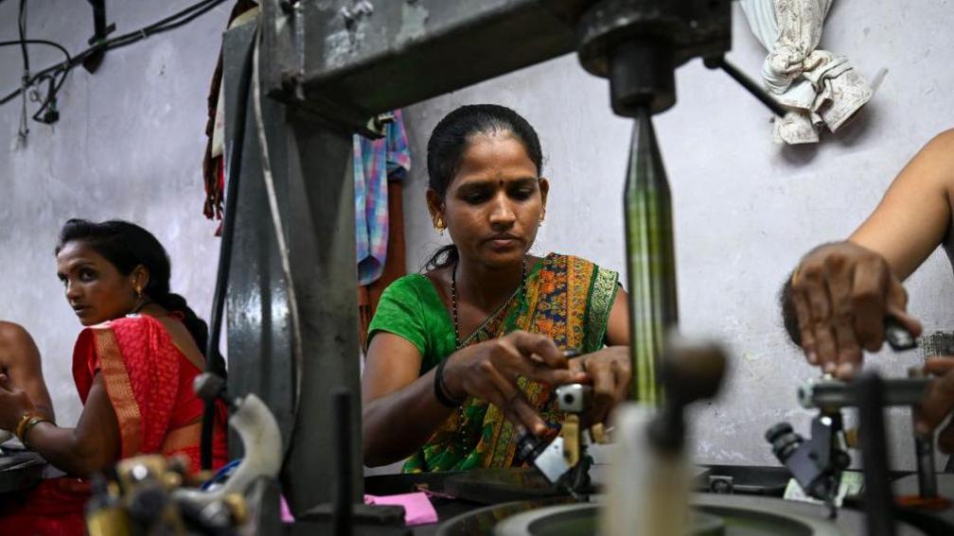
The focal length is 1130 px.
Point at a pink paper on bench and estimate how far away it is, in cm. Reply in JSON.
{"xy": [410, 506], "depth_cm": 127.3}
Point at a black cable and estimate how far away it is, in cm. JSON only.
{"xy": [226, 249], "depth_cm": 126.9}
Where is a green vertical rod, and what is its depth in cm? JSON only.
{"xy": [648, 259], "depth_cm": 100.2}
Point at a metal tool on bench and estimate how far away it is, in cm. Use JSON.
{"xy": [832, 438], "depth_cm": 105.6}
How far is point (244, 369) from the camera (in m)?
1.289
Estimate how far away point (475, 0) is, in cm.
115.4
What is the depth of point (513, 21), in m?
1.147
